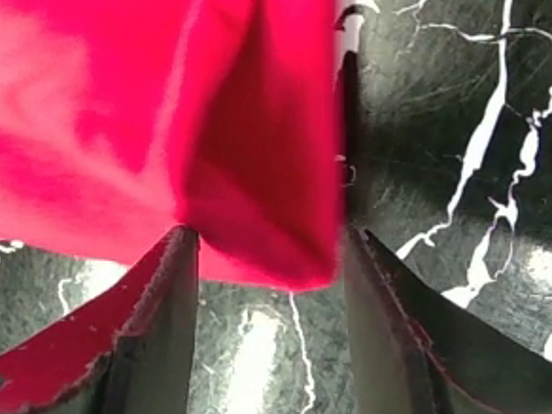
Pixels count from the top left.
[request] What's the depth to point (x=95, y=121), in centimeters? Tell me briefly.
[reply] The range from the camera to point (x=95, y=121) is 17.8 cm.
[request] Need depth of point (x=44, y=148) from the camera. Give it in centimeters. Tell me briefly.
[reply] In this image, the depth of point (x=44, y=148) is roughly 19.1 cm.
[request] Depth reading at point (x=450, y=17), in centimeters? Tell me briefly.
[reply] Along the camera's viewing axis, point (x=450, y=17) is 14.3 cm out.
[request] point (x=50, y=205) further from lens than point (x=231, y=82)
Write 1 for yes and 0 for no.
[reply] 1
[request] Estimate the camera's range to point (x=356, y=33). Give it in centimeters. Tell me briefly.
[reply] Point (x=356, y=33) lies at roughly 15.3 cm from the camera.
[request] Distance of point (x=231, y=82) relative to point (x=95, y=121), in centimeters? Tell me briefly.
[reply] A straight line from point (x=95, y=121) to point (x=231, y=82) would be 3.9 cm long.
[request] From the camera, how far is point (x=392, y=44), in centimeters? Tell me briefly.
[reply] Along the camera's viewing axis, point (x=392, y=44) is 15.0 cm out.
